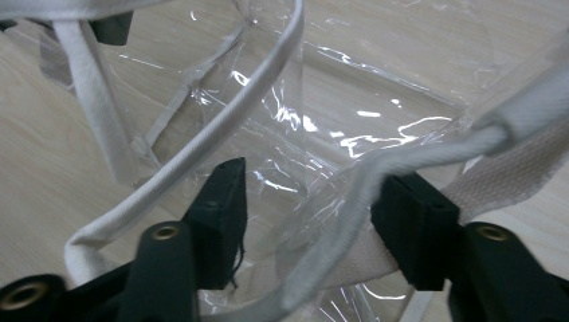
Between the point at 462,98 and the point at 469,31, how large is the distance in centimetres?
7.2

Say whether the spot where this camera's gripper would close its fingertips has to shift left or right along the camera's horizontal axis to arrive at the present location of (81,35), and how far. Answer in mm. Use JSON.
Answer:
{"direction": "left", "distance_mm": 87}

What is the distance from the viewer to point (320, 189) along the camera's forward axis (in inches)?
8.74

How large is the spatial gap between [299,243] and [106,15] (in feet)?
0.564

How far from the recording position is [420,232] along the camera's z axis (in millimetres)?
73

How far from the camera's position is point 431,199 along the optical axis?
76 millimetres

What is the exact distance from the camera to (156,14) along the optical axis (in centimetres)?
31.7

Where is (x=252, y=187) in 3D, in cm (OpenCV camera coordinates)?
(-2.5, 2.1, 23.2)

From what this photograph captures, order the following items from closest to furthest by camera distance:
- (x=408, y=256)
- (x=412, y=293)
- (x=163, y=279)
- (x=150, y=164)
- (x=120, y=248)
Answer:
(x=163, y=279) → (x=408, y=256) → (x=412, y=293) → (x=120, y=248) → (x=150, y=164)

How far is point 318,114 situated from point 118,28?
15.5cm

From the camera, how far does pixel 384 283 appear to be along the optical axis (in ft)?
0.639

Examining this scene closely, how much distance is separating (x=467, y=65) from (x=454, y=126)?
63 millimetres

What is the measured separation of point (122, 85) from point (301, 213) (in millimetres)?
218

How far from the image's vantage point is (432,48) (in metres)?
0.258

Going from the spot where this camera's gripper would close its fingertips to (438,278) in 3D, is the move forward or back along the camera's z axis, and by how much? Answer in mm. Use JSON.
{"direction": "back", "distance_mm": 38}

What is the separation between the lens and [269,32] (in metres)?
0.288

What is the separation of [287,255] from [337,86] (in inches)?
5.82

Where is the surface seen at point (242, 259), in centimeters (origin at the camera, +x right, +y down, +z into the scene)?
(-3.0, 7.2, 21.1)

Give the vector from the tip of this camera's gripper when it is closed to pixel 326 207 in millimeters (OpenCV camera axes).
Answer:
(23, 28, 104)

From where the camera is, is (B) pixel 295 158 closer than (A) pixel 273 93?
Yes

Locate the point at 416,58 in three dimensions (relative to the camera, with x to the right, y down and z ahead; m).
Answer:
(0.117, -0.091, 0.257)

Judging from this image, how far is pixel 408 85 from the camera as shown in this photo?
24.8 centimetres

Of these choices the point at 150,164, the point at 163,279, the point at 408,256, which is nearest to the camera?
the point at 163,279

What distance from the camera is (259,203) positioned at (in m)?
0.226

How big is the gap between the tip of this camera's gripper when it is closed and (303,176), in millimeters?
117

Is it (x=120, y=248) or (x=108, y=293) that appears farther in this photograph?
(x=120, y=248)

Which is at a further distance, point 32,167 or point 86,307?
point 32,167
